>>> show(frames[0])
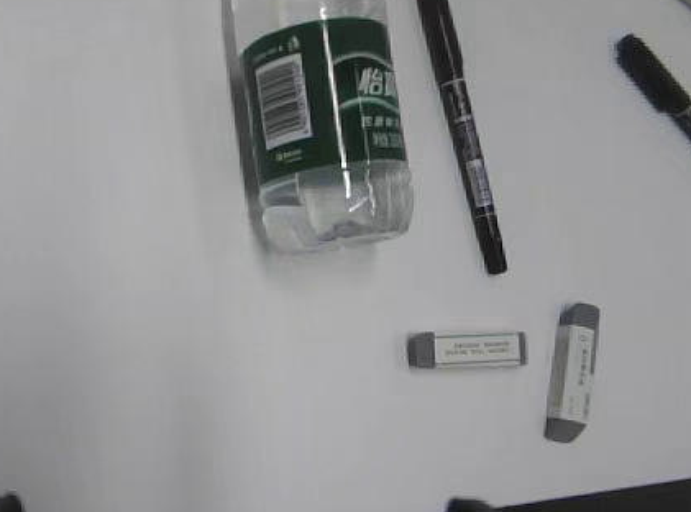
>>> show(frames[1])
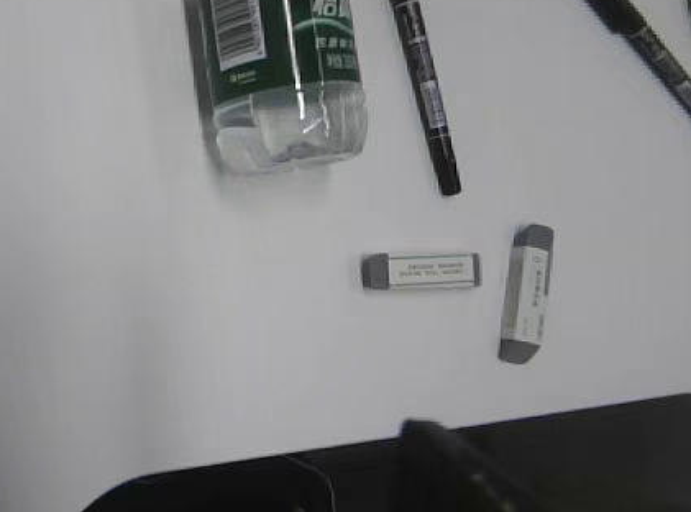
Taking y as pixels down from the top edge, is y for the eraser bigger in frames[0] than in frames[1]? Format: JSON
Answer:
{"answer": "yes"}
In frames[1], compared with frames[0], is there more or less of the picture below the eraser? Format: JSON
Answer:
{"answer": "more"}
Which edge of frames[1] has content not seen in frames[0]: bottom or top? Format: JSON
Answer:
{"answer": "bottom"}
